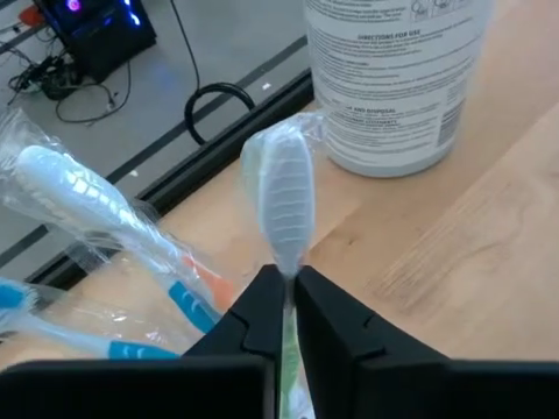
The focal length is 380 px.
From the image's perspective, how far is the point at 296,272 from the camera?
0.337ft

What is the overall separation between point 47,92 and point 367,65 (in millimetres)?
2391

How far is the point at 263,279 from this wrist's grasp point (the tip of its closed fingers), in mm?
17

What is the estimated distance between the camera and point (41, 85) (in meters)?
2.083

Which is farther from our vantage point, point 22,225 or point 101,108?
point 101,108

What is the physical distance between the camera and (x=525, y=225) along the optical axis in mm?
247

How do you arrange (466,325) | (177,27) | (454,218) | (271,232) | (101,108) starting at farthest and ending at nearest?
(177,27), (101,108), (454,218), (466,325), (271,232)

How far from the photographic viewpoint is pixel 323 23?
20.3 centimetres

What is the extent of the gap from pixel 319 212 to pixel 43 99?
233.4 centimetres

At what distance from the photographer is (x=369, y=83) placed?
218mm

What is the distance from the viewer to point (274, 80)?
5.625 ft

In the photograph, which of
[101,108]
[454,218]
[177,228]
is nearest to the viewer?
[454,218]

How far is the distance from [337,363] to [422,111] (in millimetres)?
200

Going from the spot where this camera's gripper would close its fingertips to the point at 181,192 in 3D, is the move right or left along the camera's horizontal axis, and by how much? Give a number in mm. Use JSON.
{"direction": "left", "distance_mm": 85}

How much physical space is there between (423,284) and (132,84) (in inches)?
80.27

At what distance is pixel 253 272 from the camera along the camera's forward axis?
0.265m

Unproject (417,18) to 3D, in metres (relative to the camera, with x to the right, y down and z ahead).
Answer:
(0.065, -0.091, 0.183)

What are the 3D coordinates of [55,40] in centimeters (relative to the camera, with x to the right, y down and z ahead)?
(-133.6, -101.2, 214.8)

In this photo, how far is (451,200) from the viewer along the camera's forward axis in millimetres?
267

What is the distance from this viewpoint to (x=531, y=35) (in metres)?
0.340

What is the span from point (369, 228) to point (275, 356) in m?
0.216

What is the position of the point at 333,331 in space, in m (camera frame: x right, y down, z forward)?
(0.010, 0.022, 0.069)

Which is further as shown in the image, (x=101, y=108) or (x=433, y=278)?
(x=101, y=108)

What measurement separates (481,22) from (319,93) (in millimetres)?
97

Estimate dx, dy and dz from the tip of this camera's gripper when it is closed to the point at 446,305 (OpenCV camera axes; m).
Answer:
(0.096, 0.037, 0.119)

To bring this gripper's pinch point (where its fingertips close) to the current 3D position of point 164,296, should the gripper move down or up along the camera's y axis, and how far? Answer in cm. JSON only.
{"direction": "down", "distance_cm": 4.3}

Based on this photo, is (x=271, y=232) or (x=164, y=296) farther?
(x=164, y=296)
